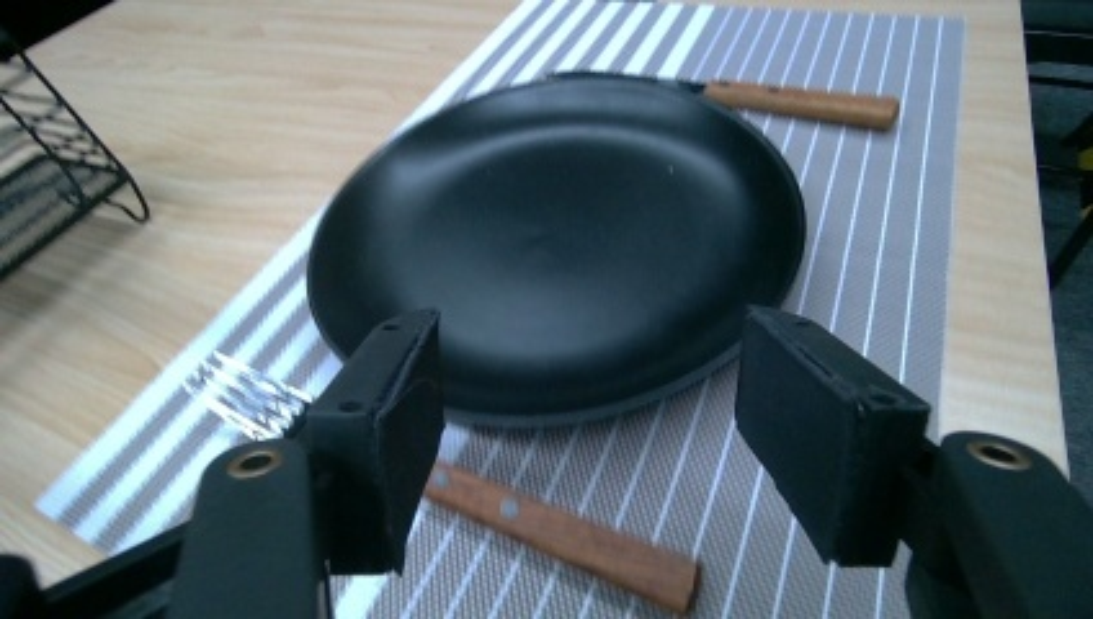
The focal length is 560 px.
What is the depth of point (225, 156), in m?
0.36
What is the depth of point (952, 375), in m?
0.20
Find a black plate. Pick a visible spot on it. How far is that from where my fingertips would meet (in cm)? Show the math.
Where the fingertips would meet: at (589, 352), depth ≈ 11.2 cm
Black plate: at (555, 238), depth ≈ 26.5 cm
Forward = object depth - fingertip depth = 26.5 - 11.2 = 15.3 cm
Right of the fingertips ≈ -0.4 cm
Down from the fingertips ≈ -4.3 cm
Distance = sqrt(forward^2 + right^2 + down^2) = sqrt(15.3^2 + (-0.4)^2 + (-4.3)^2) = 15.9 cm
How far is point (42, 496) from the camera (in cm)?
22.2
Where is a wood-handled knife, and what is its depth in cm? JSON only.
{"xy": [802, 107], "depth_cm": 29.7}
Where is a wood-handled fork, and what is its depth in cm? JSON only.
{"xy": [555, 524], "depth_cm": 17.7}
